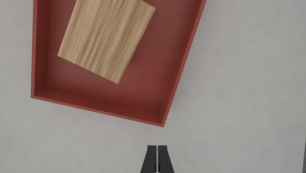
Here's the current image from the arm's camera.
The depth of the block at <105, 30> is 13.2 centimeters.
Taking depth into account, the tray at <145, 67> and the block at <105, 30> are 5.8 centimeters apart.
Relative to the camera, the spot at pixel <98, 90> sits at a depth of 18.9 centimeters.
Measured point to point, the spot at pixel <98, 90> and the spot at pixel <15, 66> are 7.8 centimeters apart.
From the viewpoint of this photo, the tray at <145, 67> is 18.0 centimeters away.
The spot at pixel <15, 66> appears at a camera distance of 18.2 centimeters.
